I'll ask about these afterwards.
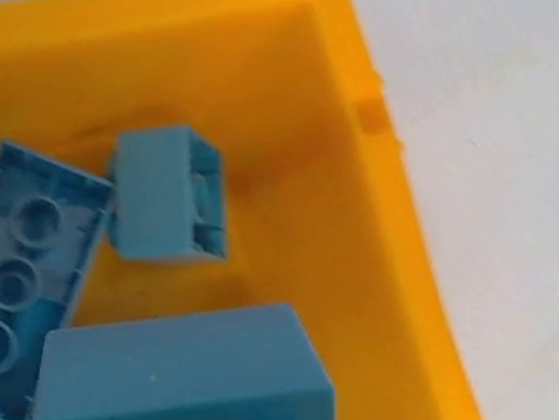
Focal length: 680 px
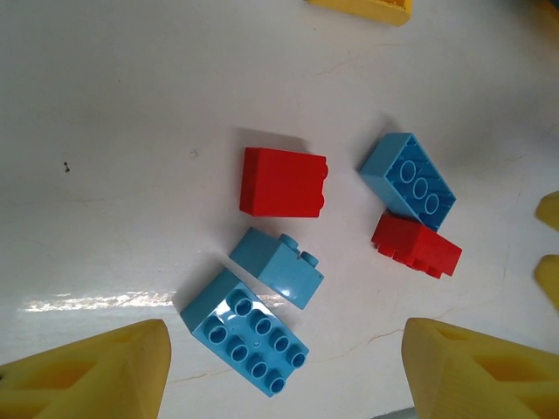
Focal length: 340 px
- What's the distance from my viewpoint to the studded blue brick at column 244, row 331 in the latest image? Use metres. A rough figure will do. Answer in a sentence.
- The distance between the lens and the studded blue brick at column 244, row 331 in the latest image is 0.16m.
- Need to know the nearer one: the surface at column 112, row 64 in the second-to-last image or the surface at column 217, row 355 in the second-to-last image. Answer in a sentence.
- Between the surface at column 217, row 355 in the second-to-last image and the surface at column 112, row 64 in the second-to-last image, the nearer to the camera turns out to be the surface at column 217, row 355 in the second-to-last image.
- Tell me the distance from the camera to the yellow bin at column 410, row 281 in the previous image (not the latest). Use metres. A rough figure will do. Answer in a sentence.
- The yellow bin at column 410, row 281 in the previous image (not the latest) sits 0.13m from the camera.
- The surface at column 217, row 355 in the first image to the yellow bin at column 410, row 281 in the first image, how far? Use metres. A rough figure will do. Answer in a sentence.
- A string stretched from the surface at column 217, row 355 in the first image to the yellow bin at column 410, row 281 in the first image would measure 0.07m.
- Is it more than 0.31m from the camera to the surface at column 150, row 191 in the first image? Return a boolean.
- false
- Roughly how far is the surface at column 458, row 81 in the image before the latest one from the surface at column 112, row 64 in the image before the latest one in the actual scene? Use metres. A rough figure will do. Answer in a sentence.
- The segment joining the surface at column 458, row 81 in the image before the latest one and the surface at column 112, row 64 in the image before the latest one has a length of 0.14m.
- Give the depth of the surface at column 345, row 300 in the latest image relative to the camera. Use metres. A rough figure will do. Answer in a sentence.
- The surface at column 345, row 300 in the latest image appears at a camera distance of 0.22m.
